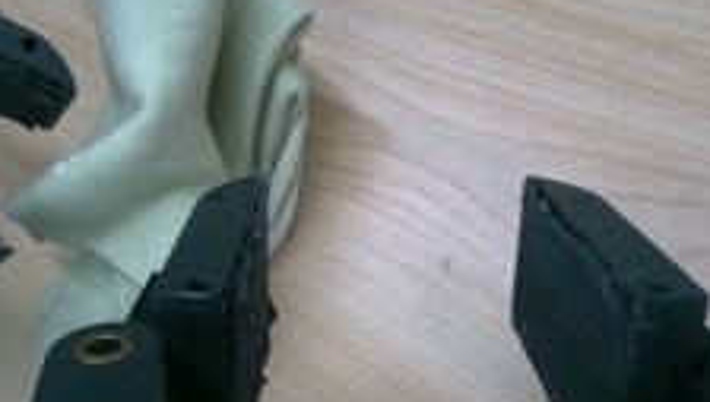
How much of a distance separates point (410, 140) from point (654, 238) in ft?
0.188

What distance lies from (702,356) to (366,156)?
106mm

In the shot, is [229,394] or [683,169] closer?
[229,394]

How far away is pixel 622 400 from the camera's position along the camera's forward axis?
0.235ft

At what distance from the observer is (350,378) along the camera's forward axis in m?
0.148

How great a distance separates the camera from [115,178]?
0.126 metres

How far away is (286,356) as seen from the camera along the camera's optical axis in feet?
0.505

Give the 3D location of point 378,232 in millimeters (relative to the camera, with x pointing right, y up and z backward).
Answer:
(5, -7, -158)

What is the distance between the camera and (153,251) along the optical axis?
0.395ft

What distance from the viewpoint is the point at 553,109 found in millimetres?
157

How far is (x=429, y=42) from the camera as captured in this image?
0.173 meters

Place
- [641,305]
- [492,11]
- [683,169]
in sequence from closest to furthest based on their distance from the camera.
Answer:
[641,305]
[683,169]
[492,11]

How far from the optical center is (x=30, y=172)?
196 millimetres

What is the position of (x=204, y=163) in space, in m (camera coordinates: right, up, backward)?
(-0.028, 0.007, -0.125)

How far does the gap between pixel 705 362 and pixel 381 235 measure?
9.4 centimetres

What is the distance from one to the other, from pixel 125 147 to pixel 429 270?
0.226ft

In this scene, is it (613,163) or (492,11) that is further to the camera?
(492,11)

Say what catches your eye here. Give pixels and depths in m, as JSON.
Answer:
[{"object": "cloth", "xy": [188, 74], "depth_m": 0.127}]
